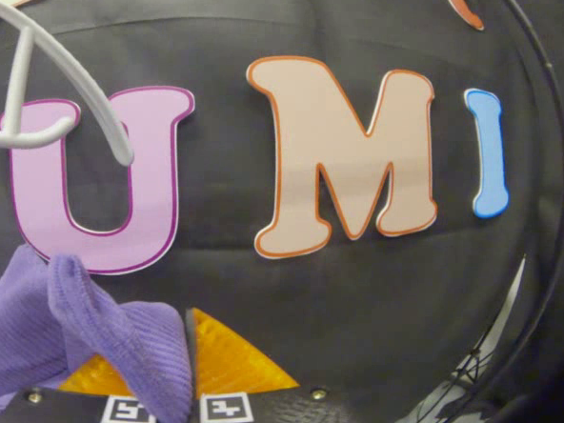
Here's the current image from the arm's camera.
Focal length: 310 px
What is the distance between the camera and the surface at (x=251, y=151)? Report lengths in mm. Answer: 378
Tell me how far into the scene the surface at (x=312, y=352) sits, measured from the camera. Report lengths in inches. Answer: 17
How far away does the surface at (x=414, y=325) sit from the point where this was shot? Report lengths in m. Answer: 0.49
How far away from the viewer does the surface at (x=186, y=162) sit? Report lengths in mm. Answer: 357
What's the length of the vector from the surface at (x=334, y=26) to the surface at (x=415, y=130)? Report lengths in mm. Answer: 229
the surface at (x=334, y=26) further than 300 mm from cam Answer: Yes
